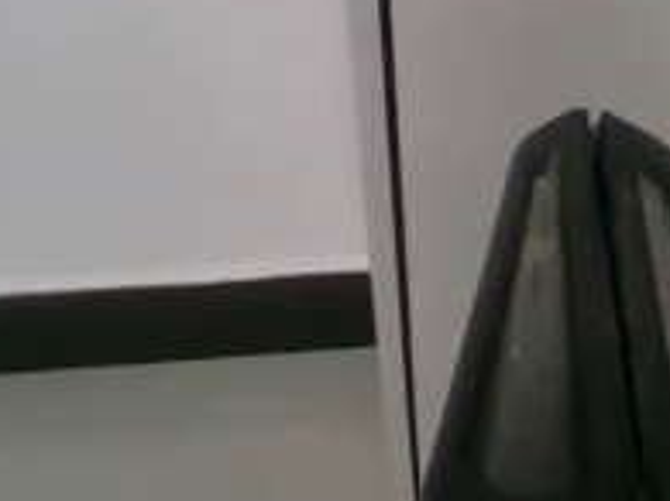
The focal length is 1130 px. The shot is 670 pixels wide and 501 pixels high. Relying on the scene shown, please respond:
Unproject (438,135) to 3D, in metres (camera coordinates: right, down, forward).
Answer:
(0.029, -0.031, 0.302)

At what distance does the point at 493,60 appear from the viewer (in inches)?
11.25

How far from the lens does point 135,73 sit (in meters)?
0.592

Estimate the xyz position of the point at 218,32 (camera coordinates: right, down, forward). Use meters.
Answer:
(-0.056, -0.110, 0.575)

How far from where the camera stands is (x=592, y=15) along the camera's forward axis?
0.278 meters

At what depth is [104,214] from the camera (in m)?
0.657

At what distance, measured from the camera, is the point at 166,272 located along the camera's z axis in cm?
68.4

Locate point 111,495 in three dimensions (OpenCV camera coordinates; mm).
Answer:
(-121, 137, 667)

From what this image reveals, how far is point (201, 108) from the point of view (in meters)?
0.607

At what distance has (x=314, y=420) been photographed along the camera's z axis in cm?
68.5

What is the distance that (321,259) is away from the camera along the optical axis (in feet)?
2.227

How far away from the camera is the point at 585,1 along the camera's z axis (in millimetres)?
274

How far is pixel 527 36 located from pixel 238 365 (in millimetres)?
468
